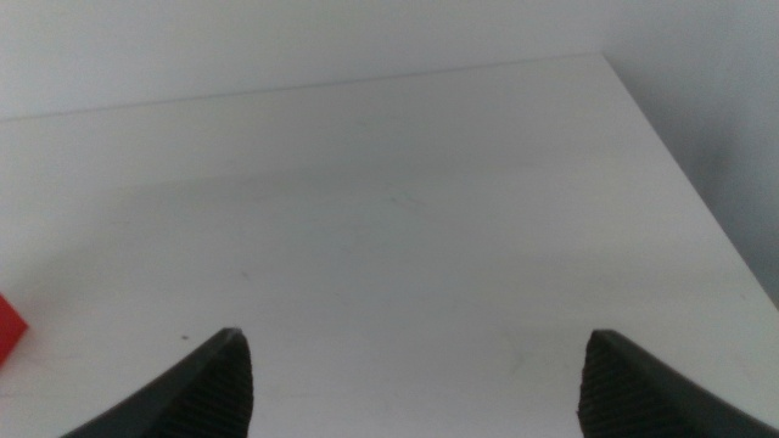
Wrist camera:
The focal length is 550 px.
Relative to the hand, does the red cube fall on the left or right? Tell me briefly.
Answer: Left, I think.
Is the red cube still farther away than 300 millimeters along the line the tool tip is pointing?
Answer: no
